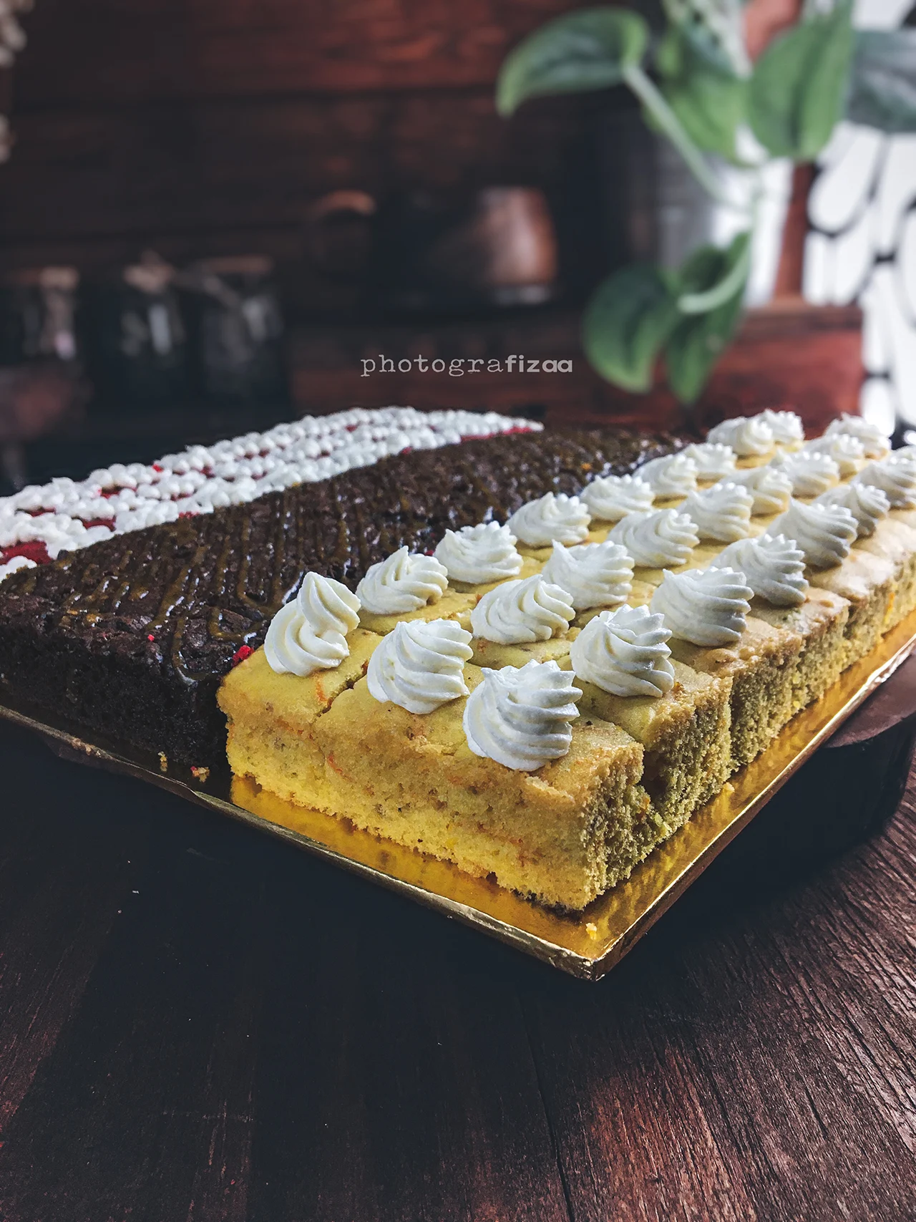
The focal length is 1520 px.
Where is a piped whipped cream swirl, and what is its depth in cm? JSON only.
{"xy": [523, 715], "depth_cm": 40.9}
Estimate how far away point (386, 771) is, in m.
0.425
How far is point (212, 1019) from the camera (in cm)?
40.1
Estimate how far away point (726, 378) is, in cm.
81.0
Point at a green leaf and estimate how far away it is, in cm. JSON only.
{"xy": [708, 325], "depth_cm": 71.9}
